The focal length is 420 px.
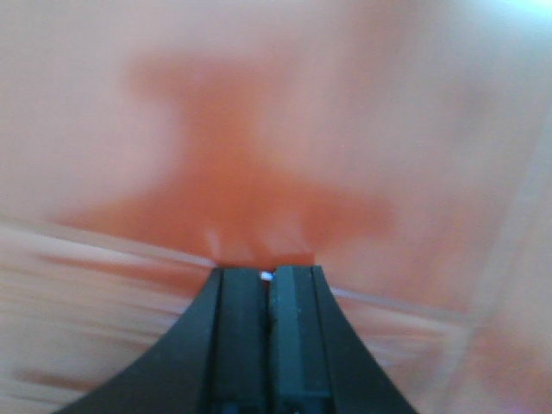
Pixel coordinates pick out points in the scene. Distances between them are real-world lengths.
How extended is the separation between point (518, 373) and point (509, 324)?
1.7cm

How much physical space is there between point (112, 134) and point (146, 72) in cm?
1.7

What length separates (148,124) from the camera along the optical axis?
10.4 cm

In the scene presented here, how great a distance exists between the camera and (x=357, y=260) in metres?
0.118

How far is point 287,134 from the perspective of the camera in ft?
0.353

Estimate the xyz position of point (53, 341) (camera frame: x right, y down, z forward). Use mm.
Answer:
(-58, 42, 117)

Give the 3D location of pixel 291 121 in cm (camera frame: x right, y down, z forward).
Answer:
(0.6, -1.7, 10.7)

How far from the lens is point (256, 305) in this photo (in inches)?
3.85

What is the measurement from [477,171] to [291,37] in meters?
0.060

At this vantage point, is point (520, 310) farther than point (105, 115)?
Yes

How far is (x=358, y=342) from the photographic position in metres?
0.081

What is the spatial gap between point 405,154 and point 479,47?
0.031 meters

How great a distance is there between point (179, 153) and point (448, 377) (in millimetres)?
105

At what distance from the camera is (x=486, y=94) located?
10.9 cm

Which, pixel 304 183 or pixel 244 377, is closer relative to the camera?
pixel 244 377

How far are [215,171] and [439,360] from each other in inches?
3.46

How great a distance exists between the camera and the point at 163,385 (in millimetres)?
64

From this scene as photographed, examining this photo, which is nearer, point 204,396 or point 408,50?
point 204,396

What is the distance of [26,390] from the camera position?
12.0cm

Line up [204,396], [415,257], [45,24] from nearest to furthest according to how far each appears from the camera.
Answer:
[204,396]
[45,24]
[415,257]

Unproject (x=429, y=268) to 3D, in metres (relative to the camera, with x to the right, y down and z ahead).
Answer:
(0.046, 0.022, 0.121)

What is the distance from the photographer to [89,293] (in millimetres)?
115

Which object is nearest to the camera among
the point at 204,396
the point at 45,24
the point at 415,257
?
the point at 204,396
